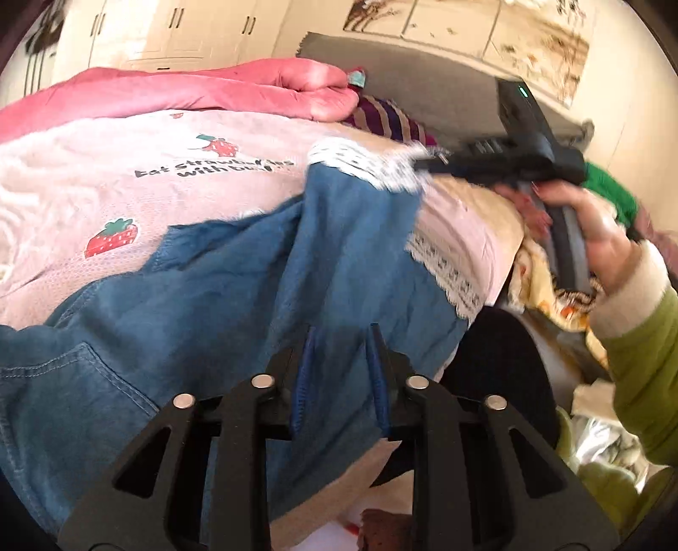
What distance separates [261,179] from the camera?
0.336 meters

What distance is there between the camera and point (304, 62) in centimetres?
87.5

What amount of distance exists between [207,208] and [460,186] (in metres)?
0.714

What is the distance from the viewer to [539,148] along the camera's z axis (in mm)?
154

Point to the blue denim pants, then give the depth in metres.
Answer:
(220, 305), 0.136 metres

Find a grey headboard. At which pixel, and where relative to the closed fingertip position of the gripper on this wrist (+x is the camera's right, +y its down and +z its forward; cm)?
(407, 72), offset (41.2, -122.2, 106.3)

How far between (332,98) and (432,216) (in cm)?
88.6

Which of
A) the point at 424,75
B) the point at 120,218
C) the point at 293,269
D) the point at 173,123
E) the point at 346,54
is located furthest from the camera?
the point at 346,54

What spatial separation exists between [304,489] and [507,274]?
0.561 m

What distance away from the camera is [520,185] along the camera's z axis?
201mm

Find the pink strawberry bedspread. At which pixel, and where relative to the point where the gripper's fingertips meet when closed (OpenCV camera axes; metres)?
(127, 178), offset (-0.279, -0.157, 0.115)

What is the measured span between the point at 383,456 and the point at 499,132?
1.406 metres

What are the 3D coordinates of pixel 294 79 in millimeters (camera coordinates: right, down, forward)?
(-192, -830, 896)

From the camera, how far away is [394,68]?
1229 millimetres

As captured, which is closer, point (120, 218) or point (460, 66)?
point (120, 218)

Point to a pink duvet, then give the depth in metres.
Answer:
(204, 89), 0.523 metres

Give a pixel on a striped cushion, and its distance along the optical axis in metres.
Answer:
(390, 121), 1.015 metres

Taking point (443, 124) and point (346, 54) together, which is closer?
point (443, 124)

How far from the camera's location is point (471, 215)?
458 millimetres

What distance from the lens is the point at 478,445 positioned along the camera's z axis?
54 mm

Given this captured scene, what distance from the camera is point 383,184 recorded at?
0.261m

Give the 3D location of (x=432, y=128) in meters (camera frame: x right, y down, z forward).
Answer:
(0.507, -0.771, 1.196)
